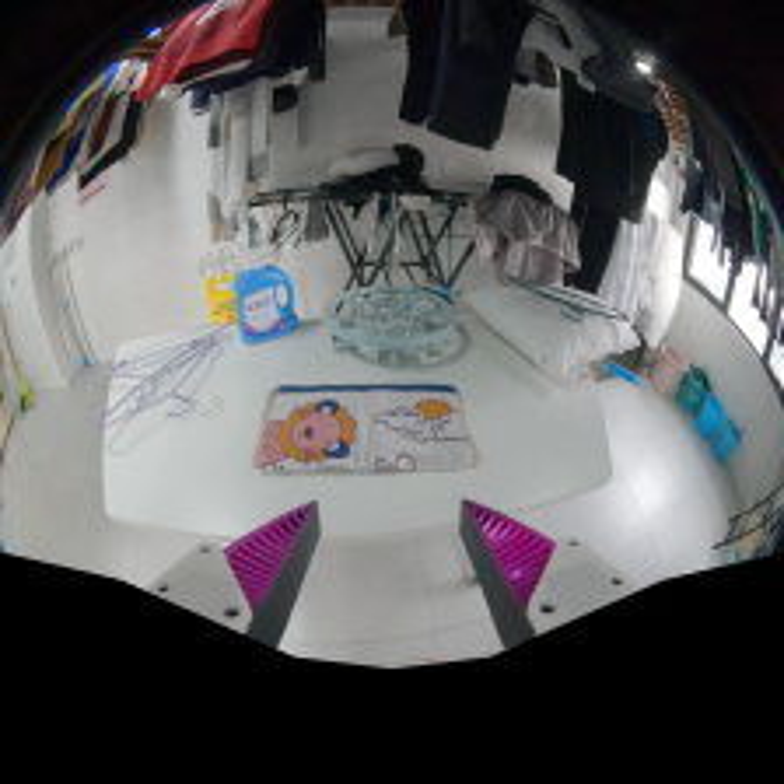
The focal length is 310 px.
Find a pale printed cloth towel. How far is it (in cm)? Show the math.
Location: (362, 432)
Opposite edges: (264, 428), (467, 428)
Size in the image = 467 − 264 = 203 px
Actual size ≈ 34.6 cm
Distance from the camera = focal length × actual size ÷ size in the image = 310 × 34.6 ÷ 203 = 52.8 cm
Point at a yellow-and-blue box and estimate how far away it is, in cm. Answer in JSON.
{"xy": [222, 302], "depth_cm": 148.8}
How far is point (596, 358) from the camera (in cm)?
65.3
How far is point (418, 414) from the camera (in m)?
0.53
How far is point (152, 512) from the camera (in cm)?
33.1
